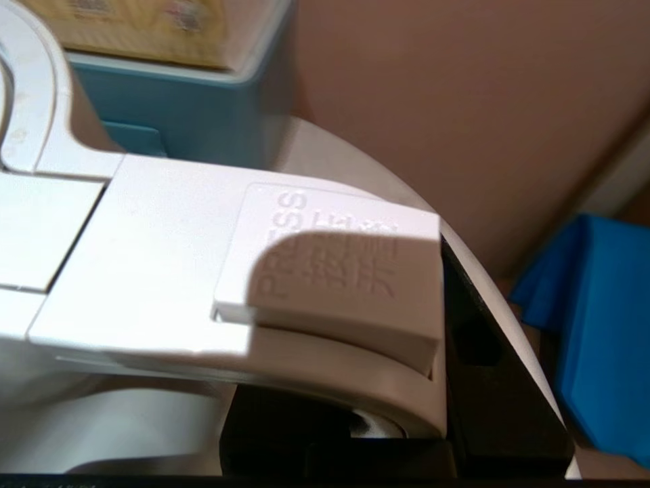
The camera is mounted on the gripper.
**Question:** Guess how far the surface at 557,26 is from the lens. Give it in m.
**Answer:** Approximately 0.365m.

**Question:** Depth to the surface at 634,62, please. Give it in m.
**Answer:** Roughly 0.389m.

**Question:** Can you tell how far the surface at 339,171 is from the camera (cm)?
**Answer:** Close to 31.8cm.

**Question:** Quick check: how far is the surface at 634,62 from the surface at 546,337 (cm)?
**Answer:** Somewhere around 32.4cm.

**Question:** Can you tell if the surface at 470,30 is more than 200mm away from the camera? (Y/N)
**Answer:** Y.

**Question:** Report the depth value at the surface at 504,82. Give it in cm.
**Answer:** 40.7cm, roughly.

